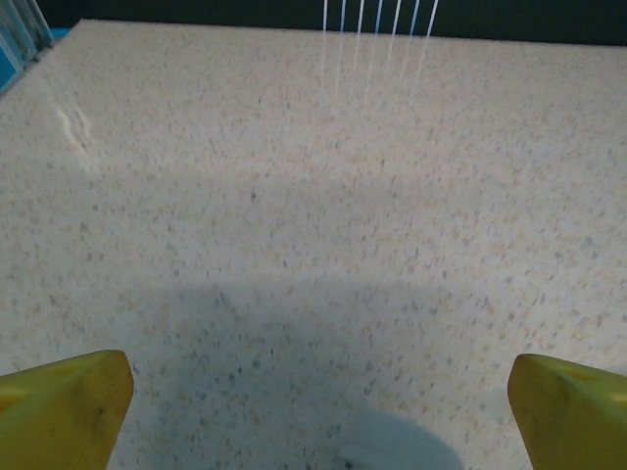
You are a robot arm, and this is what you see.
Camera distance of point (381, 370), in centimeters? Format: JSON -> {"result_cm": 18}
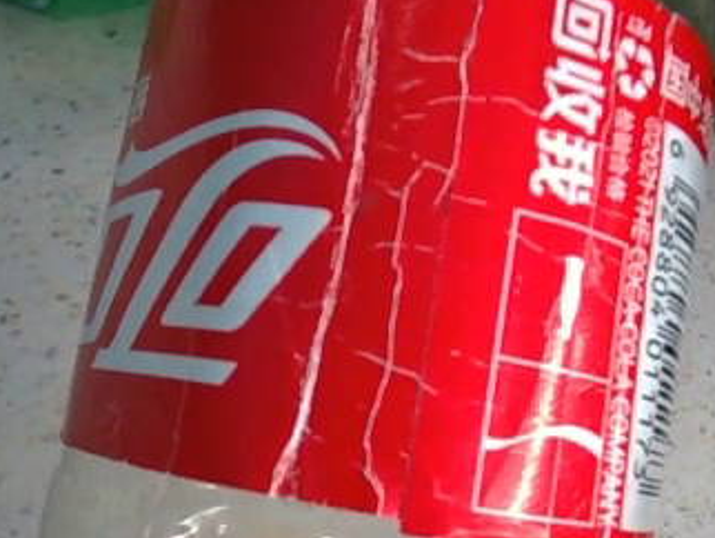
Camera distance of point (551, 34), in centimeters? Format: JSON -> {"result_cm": 7}
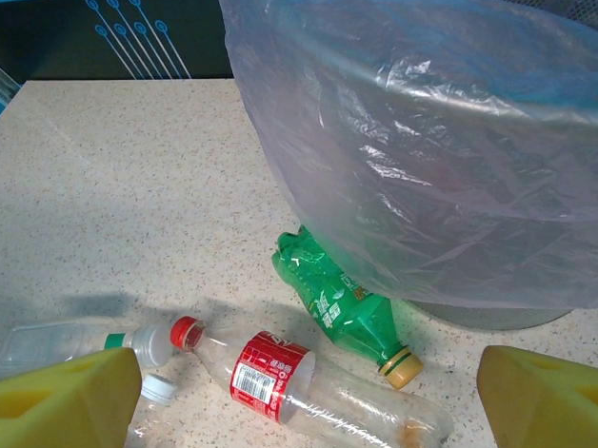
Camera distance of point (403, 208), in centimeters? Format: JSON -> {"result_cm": 11}
